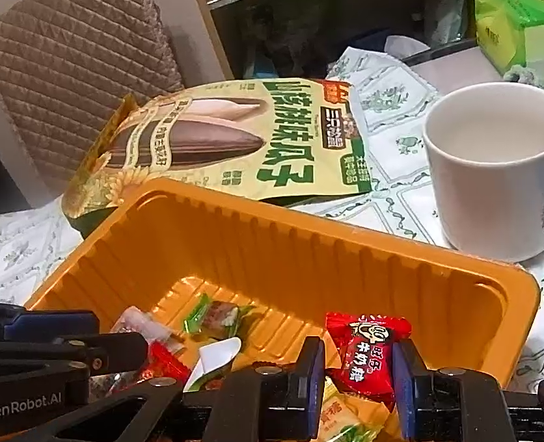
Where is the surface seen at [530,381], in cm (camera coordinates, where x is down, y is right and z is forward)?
(8.0, 12.5, 20.6)

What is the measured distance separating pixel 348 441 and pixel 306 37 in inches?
44.93

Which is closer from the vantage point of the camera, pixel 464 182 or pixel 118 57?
pixel 464 182

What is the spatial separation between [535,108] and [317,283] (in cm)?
16.1

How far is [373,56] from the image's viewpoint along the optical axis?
0.53m

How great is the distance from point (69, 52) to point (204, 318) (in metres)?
0.89

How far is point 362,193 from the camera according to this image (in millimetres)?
359

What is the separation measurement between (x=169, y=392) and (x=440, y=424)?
0.175ft

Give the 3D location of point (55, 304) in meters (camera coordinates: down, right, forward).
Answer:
(0.053, -0.143, 0.294)

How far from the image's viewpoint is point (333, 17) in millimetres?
1205

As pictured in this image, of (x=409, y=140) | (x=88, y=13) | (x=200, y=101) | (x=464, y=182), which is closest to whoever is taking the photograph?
(x=464, y=182)

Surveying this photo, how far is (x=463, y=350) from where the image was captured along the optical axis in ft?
0.70

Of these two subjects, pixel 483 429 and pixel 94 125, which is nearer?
pixel 483 429

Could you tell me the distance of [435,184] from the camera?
25.8 cm

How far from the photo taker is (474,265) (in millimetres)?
194

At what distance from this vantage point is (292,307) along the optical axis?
0.29 m

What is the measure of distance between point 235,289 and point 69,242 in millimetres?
213

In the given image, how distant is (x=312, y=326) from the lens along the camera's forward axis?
0.926ft

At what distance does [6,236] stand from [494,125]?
51.3 cm

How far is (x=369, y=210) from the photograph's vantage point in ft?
1.12

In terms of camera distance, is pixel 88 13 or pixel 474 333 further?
pixel 88 13

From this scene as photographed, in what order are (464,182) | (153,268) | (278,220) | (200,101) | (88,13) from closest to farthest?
(464,182) < (278,220) < (153,268) < (200,101) < (88,13)

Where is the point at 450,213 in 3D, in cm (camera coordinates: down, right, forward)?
(-0.4, 9.8, 25.7)
